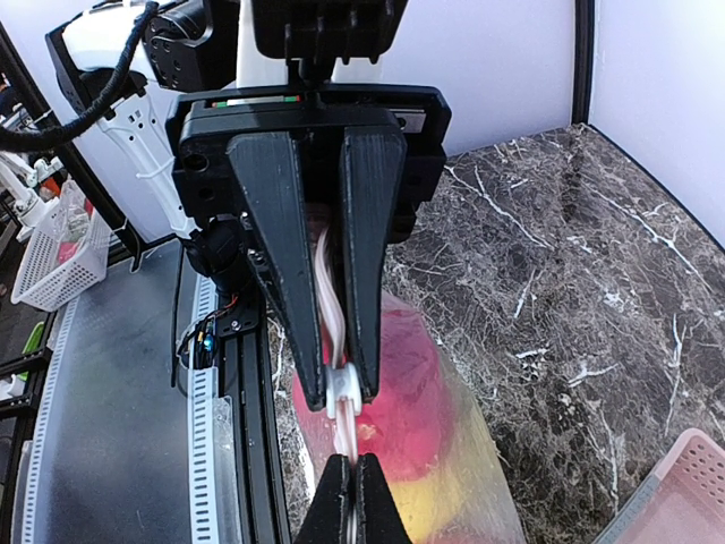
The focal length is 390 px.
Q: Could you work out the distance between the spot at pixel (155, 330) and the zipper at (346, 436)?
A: 23.4 in.
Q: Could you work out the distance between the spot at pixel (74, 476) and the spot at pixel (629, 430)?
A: 29.6 in.
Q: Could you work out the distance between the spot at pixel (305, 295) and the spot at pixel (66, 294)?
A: 33.2 in.
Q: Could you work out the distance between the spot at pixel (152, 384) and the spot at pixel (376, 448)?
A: 19.7 in.
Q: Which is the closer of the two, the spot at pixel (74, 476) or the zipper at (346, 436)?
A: The zipper at (346, 436).
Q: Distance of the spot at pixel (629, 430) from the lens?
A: 12.8 in.
